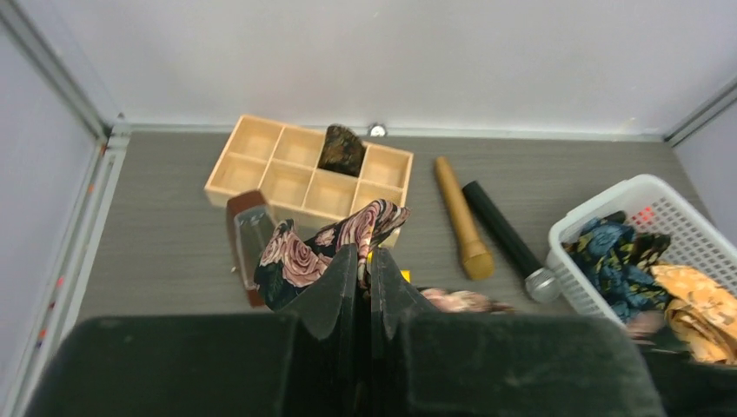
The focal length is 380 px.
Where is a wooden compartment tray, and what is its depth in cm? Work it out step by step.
Location: (267, 162)
Opposite edges: (220, 158), (405, 200)
Size in pixels = √((405 - 220)² + (200 - 158)²) = 190 px
Real size ≈ 31.2 cm
Depth = focal length · real size / size in pixels = 380 · 31.2 / 190 = 62.4 cm
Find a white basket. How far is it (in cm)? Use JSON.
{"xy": [661, 213], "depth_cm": 62.8}
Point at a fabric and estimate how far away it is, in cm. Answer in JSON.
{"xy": [615, 252], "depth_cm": 58.3}
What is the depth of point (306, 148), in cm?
67.8
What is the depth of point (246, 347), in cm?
3.3
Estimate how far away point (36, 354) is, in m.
0.495
